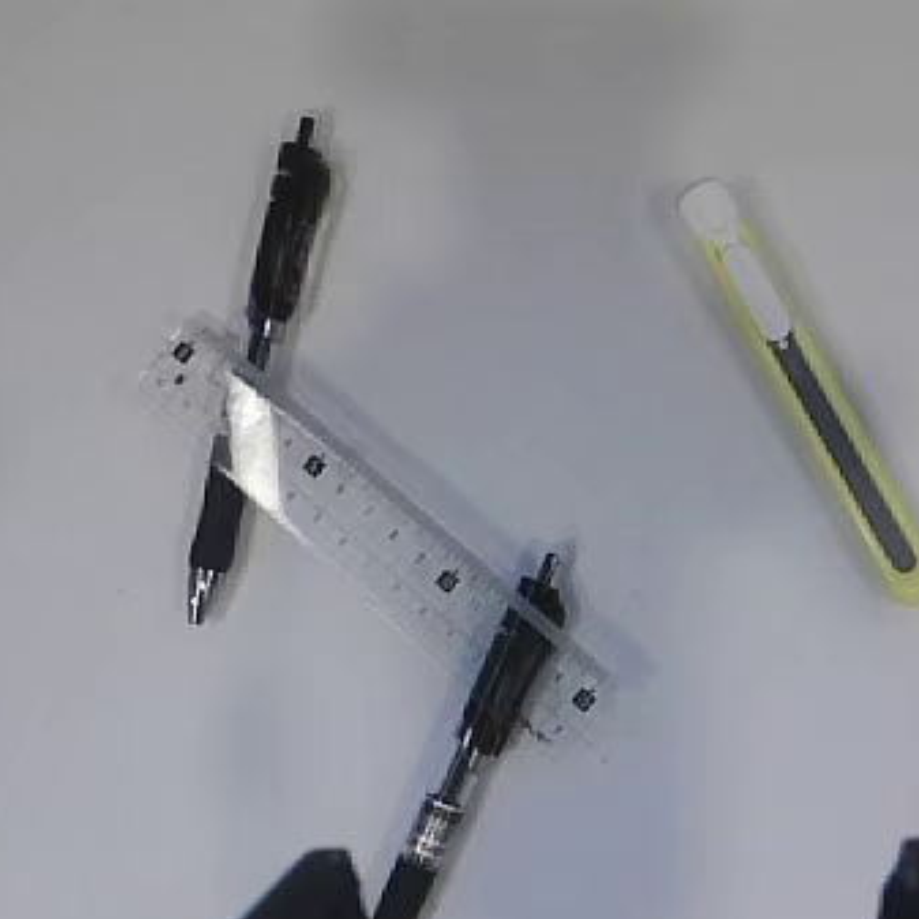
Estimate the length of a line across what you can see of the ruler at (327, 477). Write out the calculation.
Physical span: about 16.2 cm
Edge pixels: (170, 341), (605, 718)
Apparent span = sqrt((605 - 170)^2 + (718 - 341)^2) = 576 px
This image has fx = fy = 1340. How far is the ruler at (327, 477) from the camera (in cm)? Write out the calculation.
Depth = focal length * physical span / apparent span = 1340 * 16.2 / 576 = 37.7 cm
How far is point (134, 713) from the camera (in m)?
0.39
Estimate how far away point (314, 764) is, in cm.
37.9
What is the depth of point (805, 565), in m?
0.37
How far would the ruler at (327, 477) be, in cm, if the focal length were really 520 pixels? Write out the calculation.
Depth = focal length * physical span / apparent span = 520 * 16.2 / 576 = 14.6 cm
